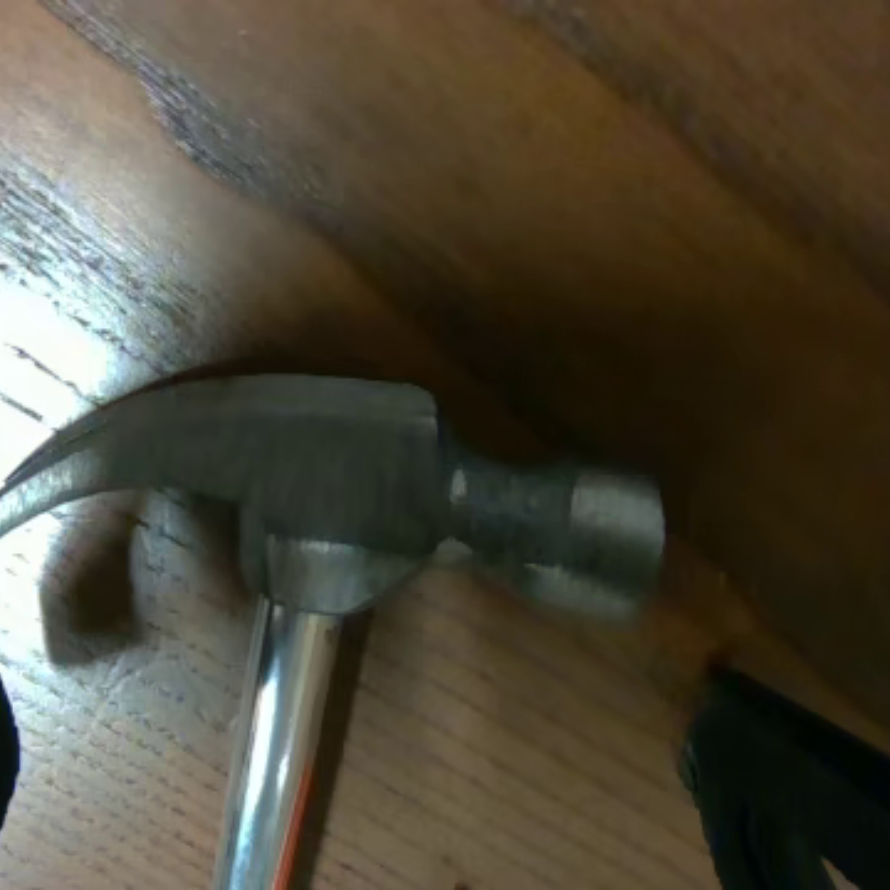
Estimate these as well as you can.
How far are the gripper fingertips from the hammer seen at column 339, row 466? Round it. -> 4 cm
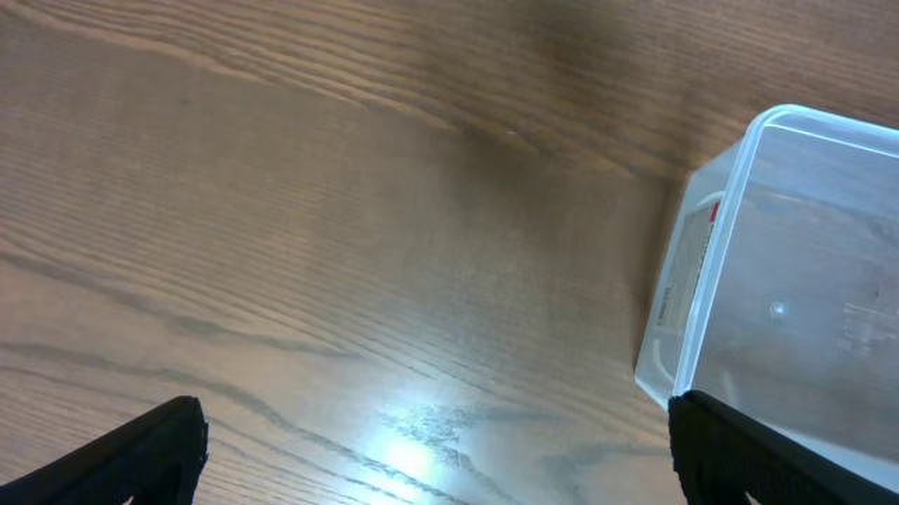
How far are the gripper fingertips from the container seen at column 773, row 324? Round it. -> 32 cm
